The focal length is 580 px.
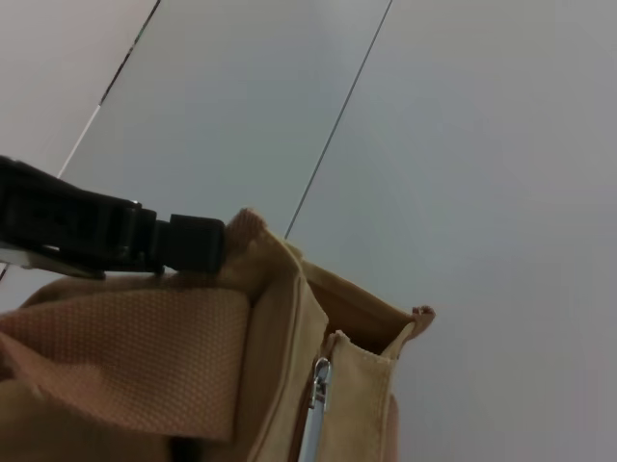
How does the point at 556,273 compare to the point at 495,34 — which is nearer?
the point at 556,273

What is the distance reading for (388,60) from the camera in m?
0.689

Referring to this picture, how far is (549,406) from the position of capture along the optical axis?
1.589 ft

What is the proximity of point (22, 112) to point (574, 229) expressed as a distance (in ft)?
2.164

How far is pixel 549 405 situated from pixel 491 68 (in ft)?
1.175

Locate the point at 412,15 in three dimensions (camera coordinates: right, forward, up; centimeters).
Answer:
(11.6, 70.6, 26.1)

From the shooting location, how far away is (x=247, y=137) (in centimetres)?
70.2

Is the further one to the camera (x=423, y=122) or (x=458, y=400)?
(x=423, y=122)

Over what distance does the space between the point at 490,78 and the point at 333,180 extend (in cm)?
20.2

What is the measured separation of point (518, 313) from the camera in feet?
1.719

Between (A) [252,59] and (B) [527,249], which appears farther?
(A) [252,59]

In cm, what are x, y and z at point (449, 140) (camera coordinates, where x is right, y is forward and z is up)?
(14.2, 62.0, 9.8)

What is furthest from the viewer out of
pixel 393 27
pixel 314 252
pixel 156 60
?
pixel 156 60

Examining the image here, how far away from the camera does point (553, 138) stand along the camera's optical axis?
0.585 m

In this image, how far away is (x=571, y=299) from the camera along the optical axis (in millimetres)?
515

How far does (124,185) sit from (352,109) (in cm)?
29.9

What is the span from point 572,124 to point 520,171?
71 millimetres

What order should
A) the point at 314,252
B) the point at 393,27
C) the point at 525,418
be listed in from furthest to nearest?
the point at 393,27 → the point at 314,252 → the point at 525,418

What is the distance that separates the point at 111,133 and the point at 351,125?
0.331 metres

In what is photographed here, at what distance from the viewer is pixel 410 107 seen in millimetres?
652

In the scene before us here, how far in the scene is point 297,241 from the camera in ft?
2.034

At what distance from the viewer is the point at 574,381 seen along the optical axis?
19.16 inches

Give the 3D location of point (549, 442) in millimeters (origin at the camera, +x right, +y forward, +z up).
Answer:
(187, 473, -169)
